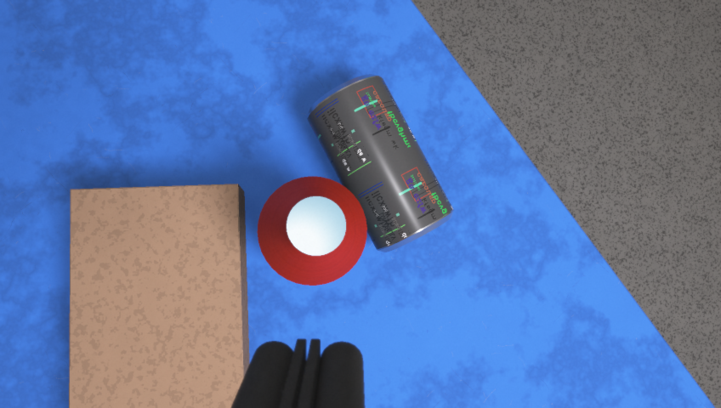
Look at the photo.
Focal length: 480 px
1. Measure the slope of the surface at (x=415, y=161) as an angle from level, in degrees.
32
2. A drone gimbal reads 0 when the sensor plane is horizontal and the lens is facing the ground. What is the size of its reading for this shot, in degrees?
10
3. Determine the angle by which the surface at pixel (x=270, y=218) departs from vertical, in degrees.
34
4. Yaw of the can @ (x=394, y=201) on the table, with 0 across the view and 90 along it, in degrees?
62
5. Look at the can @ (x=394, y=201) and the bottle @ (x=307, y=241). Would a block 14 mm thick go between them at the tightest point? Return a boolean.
false
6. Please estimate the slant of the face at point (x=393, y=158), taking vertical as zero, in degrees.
86
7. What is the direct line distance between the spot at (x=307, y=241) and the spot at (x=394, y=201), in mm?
109
